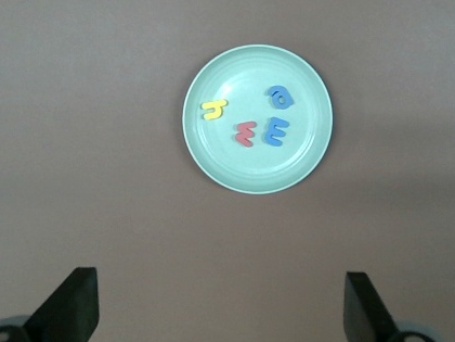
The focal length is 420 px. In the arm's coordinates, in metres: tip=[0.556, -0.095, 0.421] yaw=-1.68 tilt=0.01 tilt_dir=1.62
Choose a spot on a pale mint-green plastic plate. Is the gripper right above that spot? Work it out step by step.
Pale mint-green plastic plate: at (260, 164)
Where the gripper would land: (245, 150)
Offset right in the image ~ 0.021 m
Offset up in the image ~ -0.020 m
Image right, in the arm's axes = (cos(yaw), sin(yaw)) = (cos(-1.68), sin(-1.68)) = (-0.109, -0.994)
Image up, in the arm's axes = (-sin(yaw), cos(yaw)) = (0.994, -0.109)
Move = offset right * image right + offset up * image up = 0.021 * (-0.109, -0.994) + (-0.020) * (0.994, -0.109) = (-0.022, -0.019) m
Target = tip + move = (0.556, -0.095) + (-0.022, -0.019) = (0.534, -0.114) m
Distance to move = sqrt((-0.022)**2 + (-0.019)**2) = 0.029 m
Lined up (within 0.02 m)? 0.029 >= 0.02, so no
